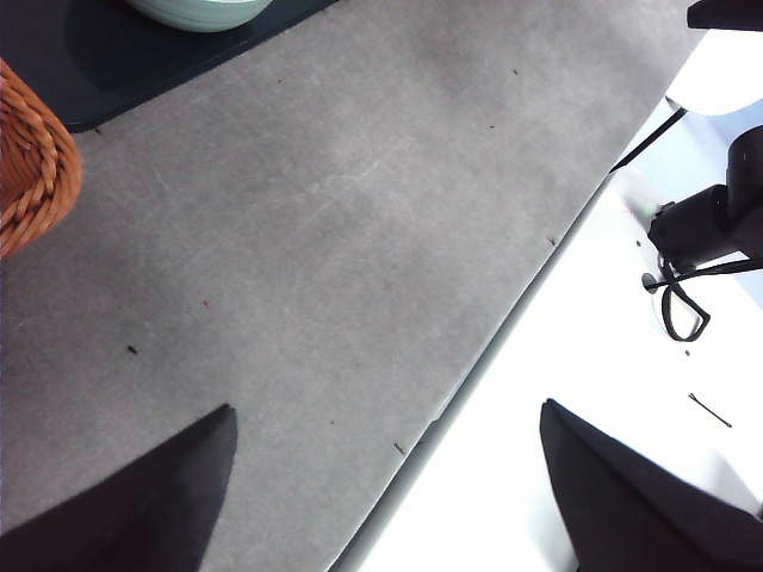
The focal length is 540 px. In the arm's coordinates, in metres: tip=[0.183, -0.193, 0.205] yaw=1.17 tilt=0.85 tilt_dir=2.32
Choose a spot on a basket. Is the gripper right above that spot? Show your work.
Basket: pixel (41, 163)
Going straight down, the gripper lands at: (241, 475)
Offset right in the picture ~ -0.105 m
Offset up in the picture ~ 0.113 m
Picture right, in the arm's axes = (cos(yaw), sin(yaw)) = (cos(1.17), sin(1.17)) = (0.390, 0.921)
Picture up, in the arm's axes = (-sin(yaw), cos(yaw)) = (-0.921, 0.390)
Move = offset right * picture right + offset up * picture up = -0.105 * (0.390, 0.921) + 0.113 * (-0.921, 0.390) = (-0.145, -0.053) m
Target = tip + move = (0.183, -0.193) + (-0.145, -0.053) = (0.038, -0.246) m
Distance to move = sqrt((-0.145)**2 + (-0.053)**2) = 0.154 m
Lined up (within 0.02 m)? 0.154 >= 0.02, so no
